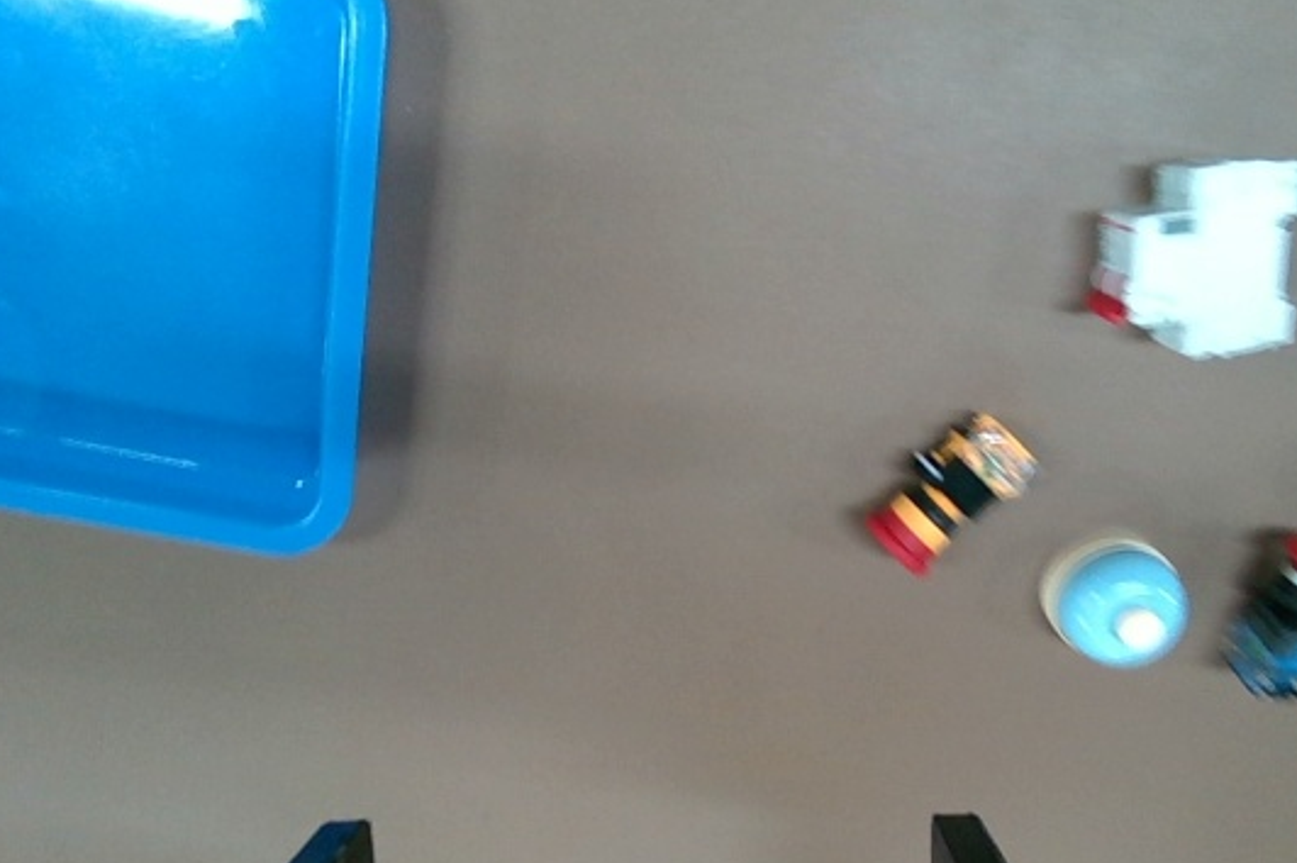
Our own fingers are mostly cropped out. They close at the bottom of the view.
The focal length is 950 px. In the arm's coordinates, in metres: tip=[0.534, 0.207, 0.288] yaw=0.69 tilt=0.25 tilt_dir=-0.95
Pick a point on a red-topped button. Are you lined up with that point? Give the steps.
Red-topped button: pixel (1295, 610)
Going straight down, the gripper lands at: (694, 396)
Offset right in the picture ≈ 0.290 m
Offset up in the picture ≈ -0.104 m
Picture right, in the arm's axes = (cos(yaw), sin(yaw)) = (cos(0.69), sin(0.69)) = (0.771, 0.637)
Picture up, in the arm's axes = (-sin(yaw), cos(yaw)) = (-0.637, 0.771)
Move = offset right × picture right + offset up × picture up = 0.290 × (0.771, 0.637) + (-0.104) × (-0.637, 0.771) = (0.290, 0.105) m
Target = tip + move = (0.534, 0.207) + (0.290, 0.105) = (0.824, 0.312) m
Distance to move = √(0.290² + 0.105²) = 0.308 m
Lined up (within 0.02 m)? 0.308 ≥ 0.02, so no
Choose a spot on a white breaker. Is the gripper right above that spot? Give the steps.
White breaker: pixel (1203, 262)
Going straight down, the gripper lands at: (694, 396)
Offset right in the picture ≈ 0.209 m
Offset up in the picture ≈ 0.063 m
Picture right, in the arm's axes = (cos(yaw), sin(yaw)) = (cos(0.69), sin(0.69)) = (0.771, 0.637)
Picture up, in the arm's axes = (-sin(yaw), cos(yaw)) = (-0.637, 0.771)
Move = offset right × picture right + offset up × picture up = 0.209 × (0.771, 0.637) + 0.063 × (-0.637, 0.771) = (0.121, 0.182) m
Target = tip + move = (0.534, 0.207) + (0.121, 0.182) = (0.655, 0.389) m
Distance to move = √(0.121² + 0.182²) = 0.219 m
Lined up (within 0.02 m)? 0.219 ≥ 0.02, so no
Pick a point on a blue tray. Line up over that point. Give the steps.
Blue tray: pixel (298, 515)
Going straight down, the gripper lands at: (694, 396)
Offset right in the picture ≈ -0.180 m
Offset up in the picture ≈ -0.047 m
Picture right, in the arm's axes = (cos(yaw), sin(yaw)) = (cos(0.69), sin(0.69)) = (0.771, 0.637)
Picture up, in the arm's axes = (-sin(yaw), cos(yaw)) = (-0.637, 0.771)
Move = offset right × picture right + offset up × picture up = -0.180 × (0.771, 0.637) + (-0.047) × (-0.637, 0.771) = (-0.109, -0.151) m
Target = tip + move = (0.534, 0.207) + (-0.109, -0.151) = (0.425, 0.056) m
Distance to move = √((-0.109)² + (-0.151)²) = 0.186 m
Lined up before the move (within 0.02 m)? 0.186 ≥ 0.02, so no
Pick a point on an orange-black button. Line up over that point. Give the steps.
Orange-black button: pixel (954, 491)
Going straight down, the gripper lands at: (694, 396)
Offset right in the picture ≈ 0.117 m
Offset up in the picture ≈ -0.038 m
Picture right, in the arm's axes = (cos(yaw), sin(yaw)) = (cos(0.69), sin(0.69)) = (0.771, 0.637)
Picture up, in the arm's axes = (-sin(yaw), cos(yaw)) = (-0.637, 0.771)
Move = offset right × picture right + offset up × picture up = 0.117 × (0.771, 0.637) + (-0.038) × (-0.637, 0.771) = (0.114, 0.045) m
Target = tip + move = (0.534, 0.207) + (0.114, 0.045) = (0.648, 0.252) m
Distance to move = √(0.114² + 0.045²) = 0.123 m
Lined up before the move (within 0.02 m)? 0.123 ≥ 0.02, so no
